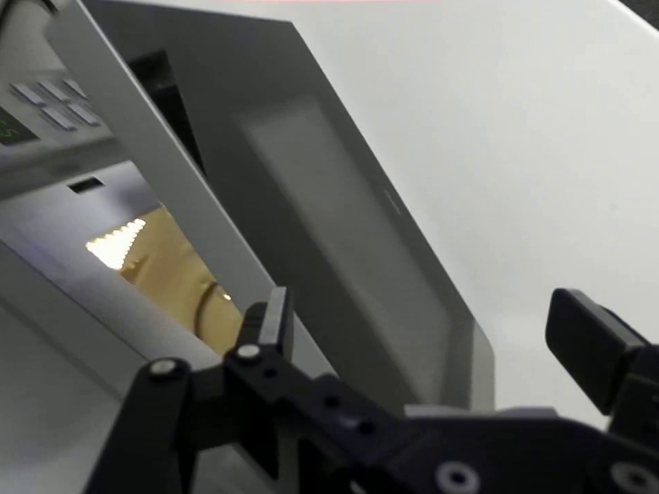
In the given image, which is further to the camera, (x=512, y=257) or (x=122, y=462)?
(x=512, y=257)

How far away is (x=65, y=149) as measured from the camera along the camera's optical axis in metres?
0.305

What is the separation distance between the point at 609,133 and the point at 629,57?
5.7 centimetres

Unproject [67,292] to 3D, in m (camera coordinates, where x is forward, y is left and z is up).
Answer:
(0.259, 0.145, -0.025)

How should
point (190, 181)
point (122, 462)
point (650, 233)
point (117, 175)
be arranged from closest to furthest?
point (122, 462)
point (190, 181)
point (117, 175)
point (650, 233)

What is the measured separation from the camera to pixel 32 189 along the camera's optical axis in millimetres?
293

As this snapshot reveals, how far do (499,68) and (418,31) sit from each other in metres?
0.074

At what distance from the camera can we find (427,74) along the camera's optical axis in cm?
40.4

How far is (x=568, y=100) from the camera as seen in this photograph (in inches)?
14.98

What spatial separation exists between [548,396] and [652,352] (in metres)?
0.415

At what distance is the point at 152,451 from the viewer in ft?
0.272

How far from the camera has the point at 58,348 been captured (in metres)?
0.281

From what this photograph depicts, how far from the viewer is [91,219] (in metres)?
0.306

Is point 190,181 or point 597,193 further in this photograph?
point 597,193

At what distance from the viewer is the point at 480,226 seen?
438mm

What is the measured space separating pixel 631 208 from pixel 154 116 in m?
0.390

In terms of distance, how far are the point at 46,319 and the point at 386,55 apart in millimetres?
328

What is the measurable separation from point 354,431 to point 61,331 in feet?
0.818

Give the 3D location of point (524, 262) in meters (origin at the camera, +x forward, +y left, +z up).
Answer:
(0.440, -0.181, -0.014)

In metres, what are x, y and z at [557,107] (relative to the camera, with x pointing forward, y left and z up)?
(0.384, -0.185, 0.114)

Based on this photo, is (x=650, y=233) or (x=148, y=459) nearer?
(x=148, y=459)

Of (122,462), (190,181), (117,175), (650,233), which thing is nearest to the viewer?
(122,462)

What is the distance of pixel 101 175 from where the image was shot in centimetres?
34.5
